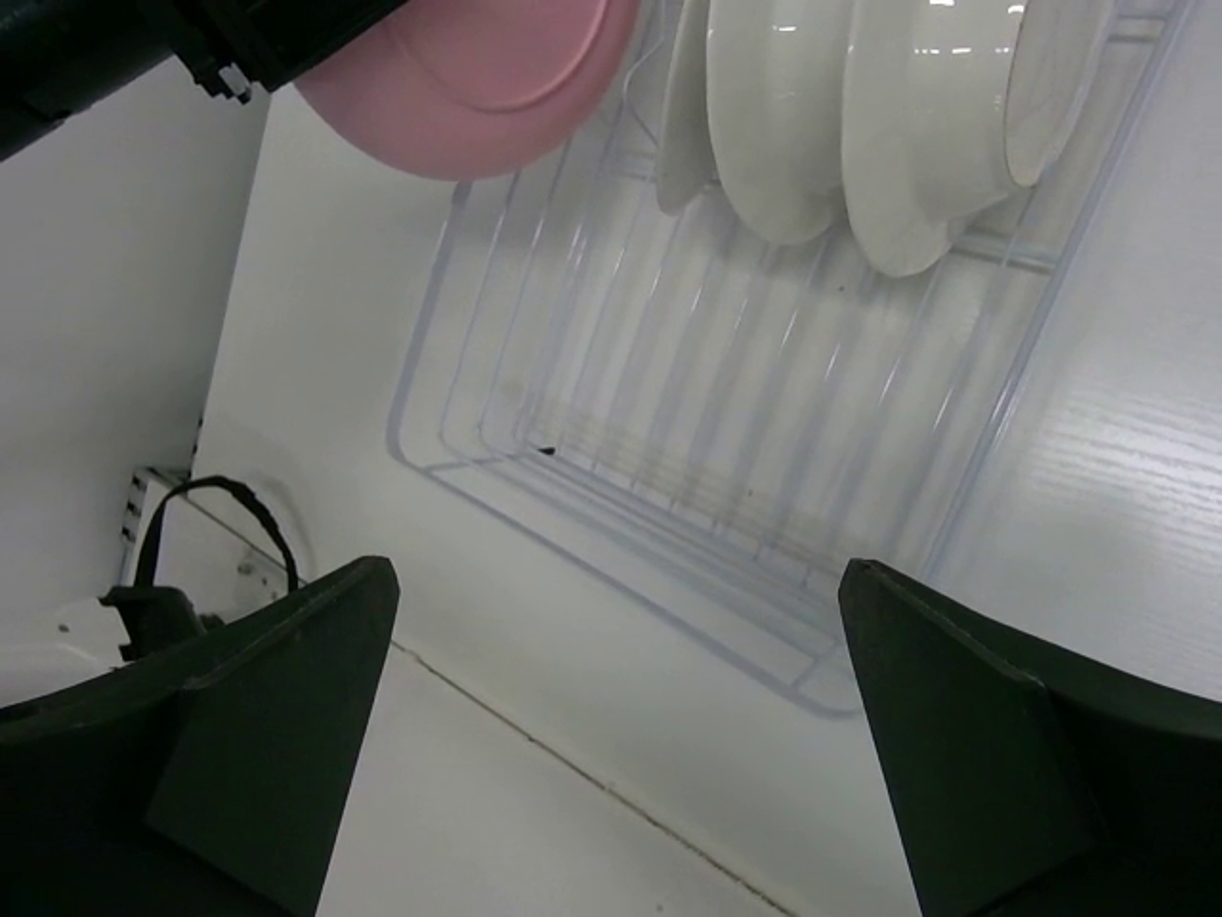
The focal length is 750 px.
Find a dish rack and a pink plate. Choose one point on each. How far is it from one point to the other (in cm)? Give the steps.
Dish rack: at (711, 411), depth ~ 45.1 cm
Pink plate: at (461, 90), depth ~ 32.9 cm
Offset across the image ~ 18.1 cm
Depth offset = 45.1 - 32.9 = 12.2 cm
Distance = sqrt(offset across the image**2 + depth offset**2) = sqrt(18.1**2 + 12.2**2) = 21.8 cm
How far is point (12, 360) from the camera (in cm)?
71.9
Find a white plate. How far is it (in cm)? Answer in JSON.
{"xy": [684, 148], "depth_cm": 31.8}
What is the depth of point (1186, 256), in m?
0.327
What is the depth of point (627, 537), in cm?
48.0
